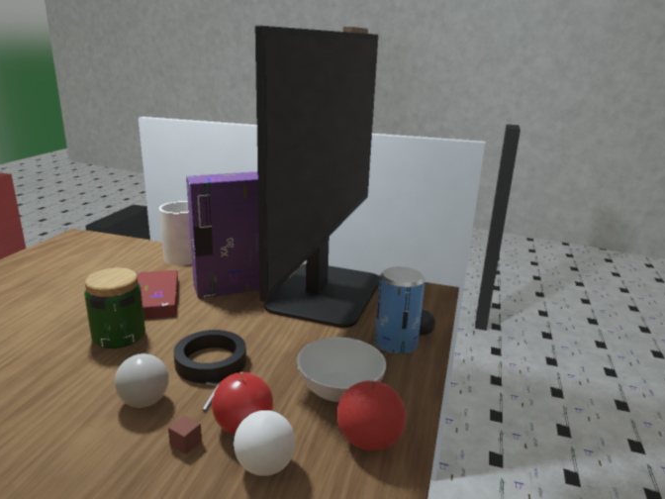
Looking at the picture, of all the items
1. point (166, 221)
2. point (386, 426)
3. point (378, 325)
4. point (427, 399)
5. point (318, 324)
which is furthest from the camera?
point (166, 221)

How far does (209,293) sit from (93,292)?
237mm

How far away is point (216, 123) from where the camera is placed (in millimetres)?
1407

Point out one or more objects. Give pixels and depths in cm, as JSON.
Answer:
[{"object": "block", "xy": [185, 435], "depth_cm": 57.9}, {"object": "box", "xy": [224, 233], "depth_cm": 91.3}, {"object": "ball", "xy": [264, 443], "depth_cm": 53.4}]

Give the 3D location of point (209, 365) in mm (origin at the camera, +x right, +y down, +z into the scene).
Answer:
(-170, 160, 708)

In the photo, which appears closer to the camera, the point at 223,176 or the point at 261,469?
the point at 261,469

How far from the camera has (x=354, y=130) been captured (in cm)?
98.6

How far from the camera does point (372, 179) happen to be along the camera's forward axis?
133.9cm

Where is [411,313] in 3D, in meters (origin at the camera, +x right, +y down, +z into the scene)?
(0.115, 0.094, 0.770)

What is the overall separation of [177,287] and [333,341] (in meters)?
0.376

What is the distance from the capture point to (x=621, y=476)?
1679mm

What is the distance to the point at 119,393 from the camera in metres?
0.631

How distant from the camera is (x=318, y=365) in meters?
0.736

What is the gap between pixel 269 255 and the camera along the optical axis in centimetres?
68.1

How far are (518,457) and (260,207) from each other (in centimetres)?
148.5

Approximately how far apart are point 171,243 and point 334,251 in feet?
1.679

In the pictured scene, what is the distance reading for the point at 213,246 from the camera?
0.914m
